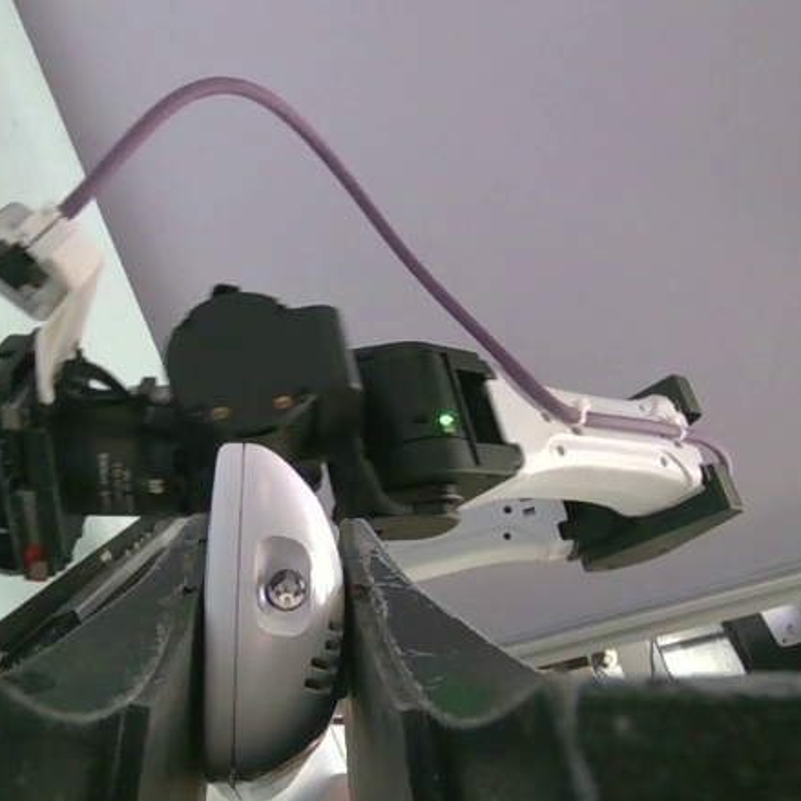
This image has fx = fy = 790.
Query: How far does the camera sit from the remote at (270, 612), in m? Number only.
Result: 0.100
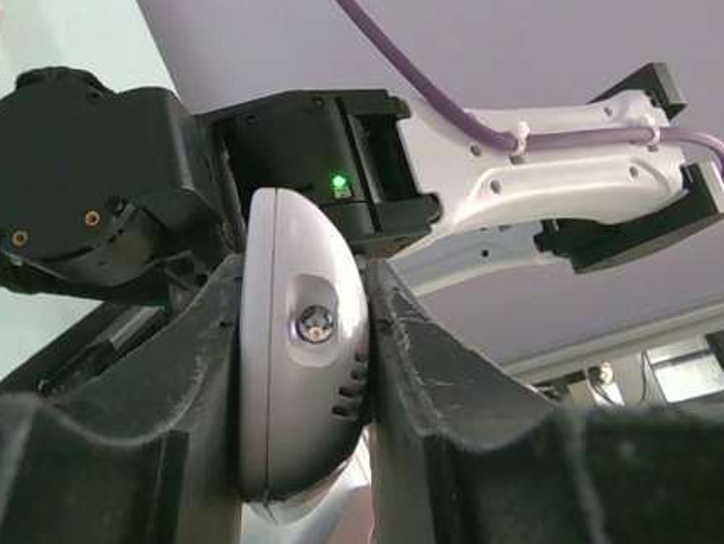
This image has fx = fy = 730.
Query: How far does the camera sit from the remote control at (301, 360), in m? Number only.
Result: 0.100
